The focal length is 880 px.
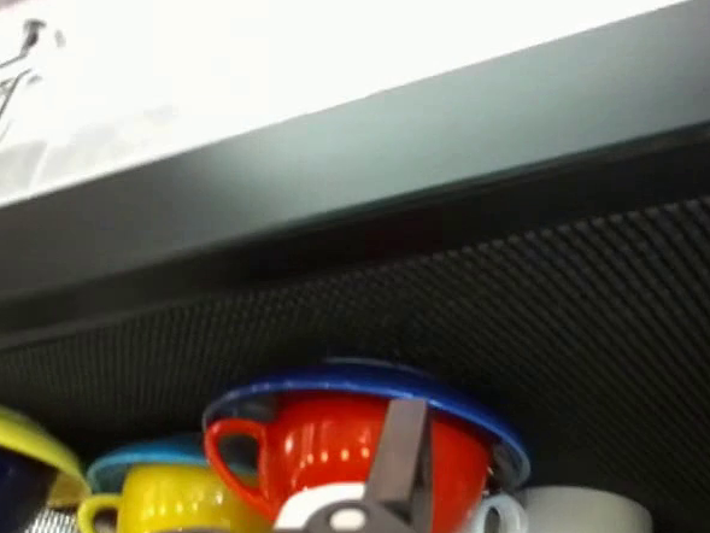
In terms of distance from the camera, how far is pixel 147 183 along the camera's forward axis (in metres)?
0.321

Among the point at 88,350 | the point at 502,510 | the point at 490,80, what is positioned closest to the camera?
the point at 490,80

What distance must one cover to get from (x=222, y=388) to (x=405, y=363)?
87 mm

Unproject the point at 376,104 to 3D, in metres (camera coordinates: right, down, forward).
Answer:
(0.007, -0.048, 0.269)

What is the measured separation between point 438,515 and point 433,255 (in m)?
0.117

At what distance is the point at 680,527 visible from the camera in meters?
0.450

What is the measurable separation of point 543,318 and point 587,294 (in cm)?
2.2

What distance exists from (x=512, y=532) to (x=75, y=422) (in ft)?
0.715

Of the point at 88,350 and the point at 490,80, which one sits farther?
the point at 88,350

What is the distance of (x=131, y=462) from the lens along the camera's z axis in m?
0.430

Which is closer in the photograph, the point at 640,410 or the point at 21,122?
the point at 640,410

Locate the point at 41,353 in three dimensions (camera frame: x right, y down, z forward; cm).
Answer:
(-12.3, 3.6, 37.8)

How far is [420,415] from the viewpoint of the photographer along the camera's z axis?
14.8 centimetres

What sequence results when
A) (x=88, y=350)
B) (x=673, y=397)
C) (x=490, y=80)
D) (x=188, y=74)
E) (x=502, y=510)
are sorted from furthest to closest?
(x=188, y=74), (x=502, y=510), (x=88, y=350), (x=673, y=397), (x=490, y=80)

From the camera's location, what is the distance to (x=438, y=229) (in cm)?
25.1

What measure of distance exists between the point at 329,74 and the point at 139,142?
0.267m

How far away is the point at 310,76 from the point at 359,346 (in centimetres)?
67.7

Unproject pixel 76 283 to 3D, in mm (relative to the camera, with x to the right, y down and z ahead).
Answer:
(-93, 7, 322)

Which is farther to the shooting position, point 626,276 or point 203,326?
point 203,326

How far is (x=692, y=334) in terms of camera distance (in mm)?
277

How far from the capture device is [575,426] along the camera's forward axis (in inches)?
14.07

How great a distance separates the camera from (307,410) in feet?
1.082

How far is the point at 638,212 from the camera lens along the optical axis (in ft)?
0.746
